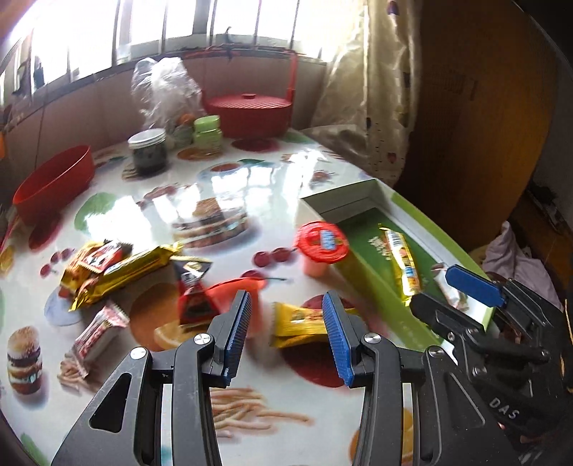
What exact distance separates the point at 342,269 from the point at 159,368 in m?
0.184

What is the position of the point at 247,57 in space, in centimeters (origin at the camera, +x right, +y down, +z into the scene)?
(-11.1, -54.7, 48.2)

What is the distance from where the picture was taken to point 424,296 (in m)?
0.114

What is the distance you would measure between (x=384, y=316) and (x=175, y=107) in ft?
1.653

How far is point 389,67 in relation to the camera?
19.60 inches

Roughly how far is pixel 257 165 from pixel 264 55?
48.3 centimetres

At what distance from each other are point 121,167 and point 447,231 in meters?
1.186

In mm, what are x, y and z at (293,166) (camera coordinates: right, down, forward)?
(16, -129, 368)

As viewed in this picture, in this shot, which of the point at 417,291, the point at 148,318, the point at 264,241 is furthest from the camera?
the point at 264,241

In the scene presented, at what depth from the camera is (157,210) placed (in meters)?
0.251

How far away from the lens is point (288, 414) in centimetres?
12.3

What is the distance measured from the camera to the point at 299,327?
6.29 inches

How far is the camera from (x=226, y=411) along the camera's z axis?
4.67 inches

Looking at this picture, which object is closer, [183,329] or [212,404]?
[212,404]

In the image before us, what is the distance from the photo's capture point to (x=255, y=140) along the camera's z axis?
44.4 cm

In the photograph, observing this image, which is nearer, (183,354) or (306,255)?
(183,354)

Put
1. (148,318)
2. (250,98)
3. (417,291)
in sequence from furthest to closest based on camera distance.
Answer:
(250,98) → (417,291) → (148,318)

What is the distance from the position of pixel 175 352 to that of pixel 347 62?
2.951ft

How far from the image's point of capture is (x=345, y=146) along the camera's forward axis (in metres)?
0.658

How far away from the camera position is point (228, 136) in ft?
1.440

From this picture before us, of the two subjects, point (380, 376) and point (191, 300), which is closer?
point (380, 376)

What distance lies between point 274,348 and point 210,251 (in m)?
0.117

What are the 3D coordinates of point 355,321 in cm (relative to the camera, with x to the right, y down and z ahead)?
(3.2, 3.6, 9.1)
